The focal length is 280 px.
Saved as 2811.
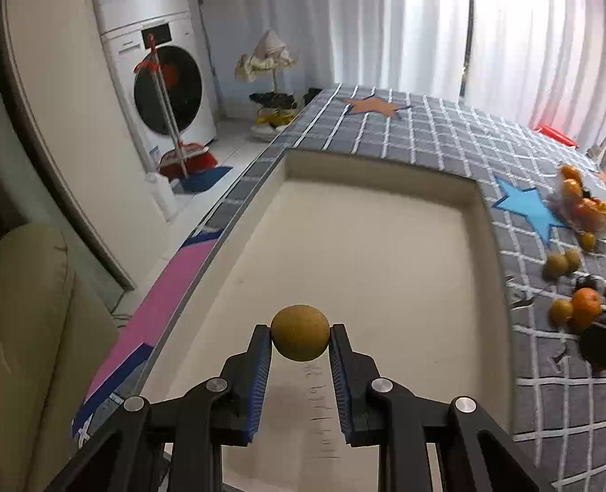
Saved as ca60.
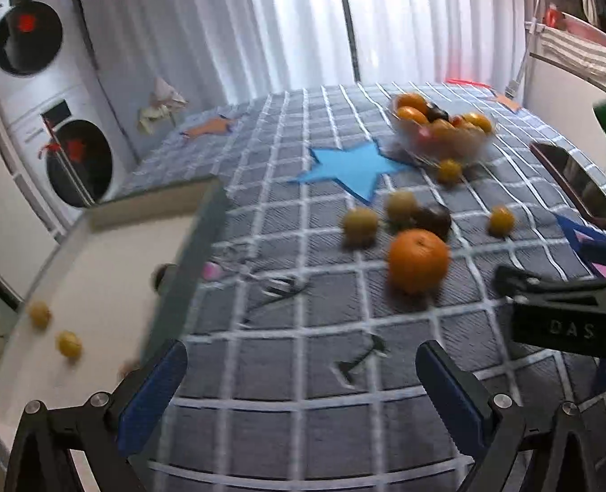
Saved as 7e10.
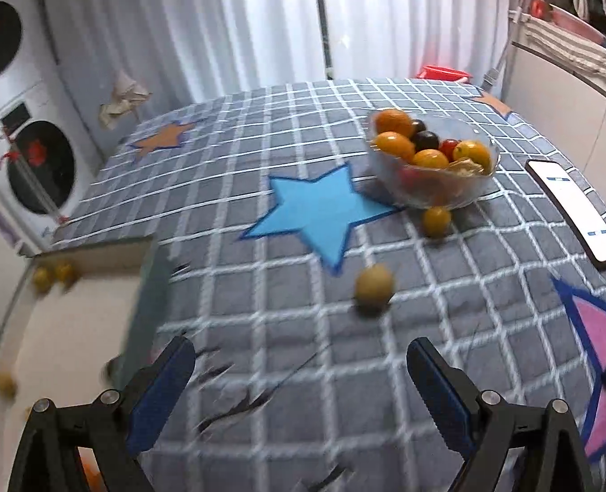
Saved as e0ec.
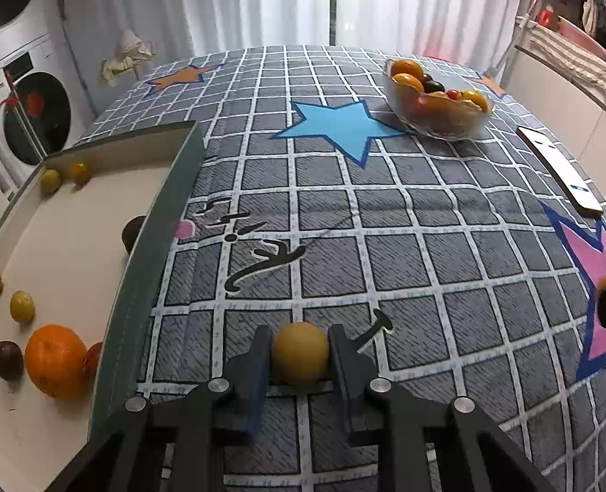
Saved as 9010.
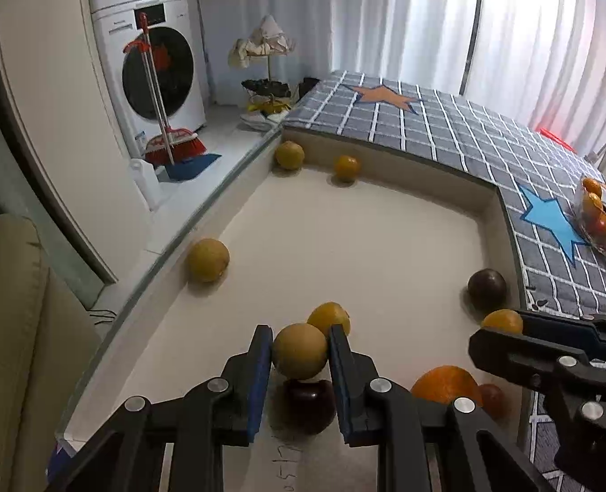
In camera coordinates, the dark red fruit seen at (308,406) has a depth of ten centimetres.
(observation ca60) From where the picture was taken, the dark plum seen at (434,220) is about eighteen centimetres away.
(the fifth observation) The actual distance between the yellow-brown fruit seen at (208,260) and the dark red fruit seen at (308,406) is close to ten centimetres.
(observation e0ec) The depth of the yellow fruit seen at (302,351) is ten centimetres.
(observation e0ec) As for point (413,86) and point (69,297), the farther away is point (413,86).
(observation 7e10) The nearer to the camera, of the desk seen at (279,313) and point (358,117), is the desk seen at (279,313).
